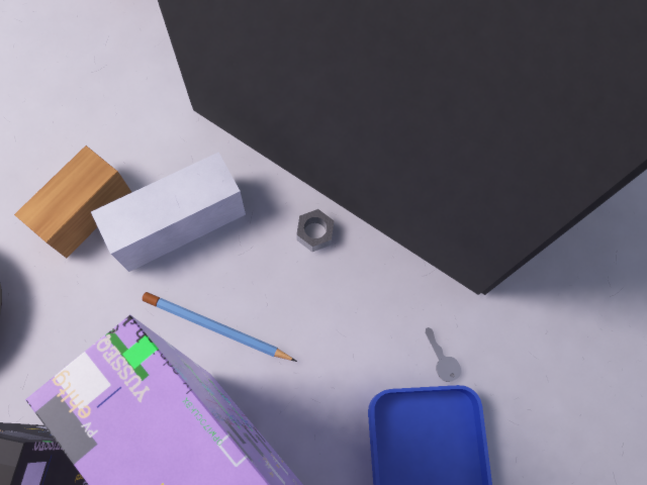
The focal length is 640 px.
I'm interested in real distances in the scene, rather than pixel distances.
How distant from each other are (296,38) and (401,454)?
0.347 m

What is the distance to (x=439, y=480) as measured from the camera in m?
0.534

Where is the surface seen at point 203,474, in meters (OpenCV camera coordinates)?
(-0.051, 0.099, 0.272)

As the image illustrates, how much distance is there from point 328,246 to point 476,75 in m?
0.292

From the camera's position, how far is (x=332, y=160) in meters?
0.527

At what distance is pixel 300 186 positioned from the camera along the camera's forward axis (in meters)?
0.611

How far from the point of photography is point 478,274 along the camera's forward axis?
1.783 ft

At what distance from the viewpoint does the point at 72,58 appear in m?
0.643

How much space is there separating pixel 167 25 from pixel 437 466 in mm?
422

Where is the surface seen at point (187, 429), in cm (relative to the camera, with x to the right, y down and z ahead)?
(-5.9, 8.1, 27.7)

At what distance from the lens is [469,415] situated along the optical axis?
0.550 metres

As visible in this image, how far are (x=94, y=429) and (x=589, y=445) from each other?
0.438 m

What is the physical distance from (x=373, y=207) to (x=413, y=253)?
0.219 feet

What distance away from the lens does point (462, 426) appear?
548 mm

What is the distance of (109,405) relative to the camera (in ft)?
0.914

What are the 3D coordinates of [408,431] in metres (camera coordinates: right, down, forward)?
(0.073, 0.162, 0.545)

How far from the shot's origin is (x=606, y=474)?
1.782 feet

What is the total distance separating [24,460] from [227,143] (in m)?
0.356
